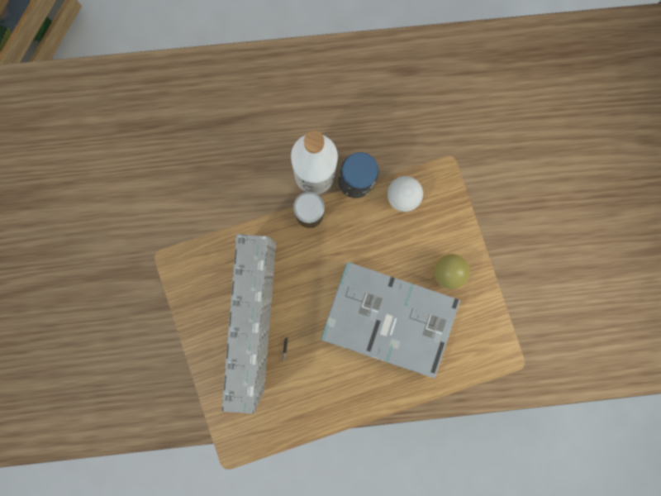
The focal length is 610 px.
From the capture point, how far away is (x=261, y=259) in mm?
987

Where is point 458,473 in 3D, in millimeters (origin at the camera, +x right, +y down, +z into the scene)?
(403, 711, 1939)

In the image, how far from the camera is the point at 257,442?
1.165 meters

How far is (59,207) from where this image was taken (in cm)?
117.6

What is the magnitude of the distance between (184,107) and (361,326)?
0.540 meters

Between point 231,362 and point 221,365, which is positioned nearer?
point 231,362

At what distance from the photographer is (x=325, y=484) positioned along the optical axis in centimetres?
192.8

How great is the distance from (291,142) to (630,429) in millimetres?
1506

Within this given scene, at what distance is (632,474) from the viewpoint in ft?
6.403

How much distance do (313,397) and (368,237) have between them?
1.060 ft

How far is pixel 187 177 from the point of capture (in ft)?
3.887

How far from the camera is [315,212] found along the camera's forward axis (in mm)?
1053

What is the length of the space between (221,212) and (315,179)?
0.260m

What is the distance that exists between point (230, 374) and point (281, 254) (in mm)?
286

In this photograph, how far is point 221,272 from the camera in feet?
3.864

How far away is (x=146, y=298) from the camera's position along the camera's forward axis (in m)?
1.172

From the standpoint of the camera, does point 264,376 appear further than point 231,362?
Yes

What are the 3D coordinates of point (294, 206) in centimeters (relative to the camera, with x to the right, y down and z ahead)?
(-6.2, -7.2, 105.5)

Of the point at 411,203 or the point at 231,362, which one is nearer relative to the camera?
the point at 231,362

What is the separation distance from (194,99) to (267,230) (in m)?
0.291

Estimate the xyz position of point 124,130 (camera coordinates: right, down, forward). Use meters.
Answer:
(-0.398, -0.227, 1.186)
